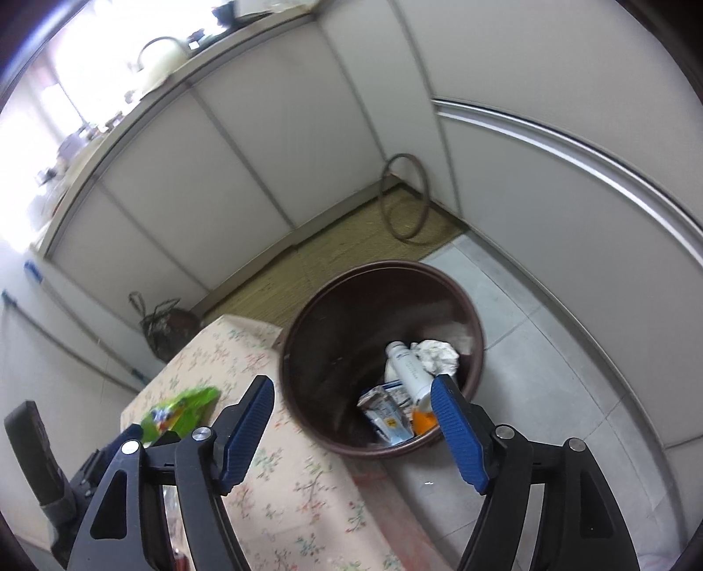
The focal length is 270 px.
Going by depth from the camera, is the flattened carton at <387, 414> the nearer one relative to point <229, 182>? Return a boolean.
true

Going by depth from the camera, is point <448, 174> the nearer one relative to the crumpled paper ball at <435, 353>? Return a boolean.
false

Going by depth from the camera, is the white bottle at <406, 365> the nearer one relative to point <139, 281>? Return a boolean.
true

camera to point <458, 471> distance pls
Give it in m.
about 0.42 m

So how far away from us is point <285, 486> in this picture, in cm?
about 28 cm

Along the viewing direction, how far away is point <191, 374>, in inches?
about 18 in

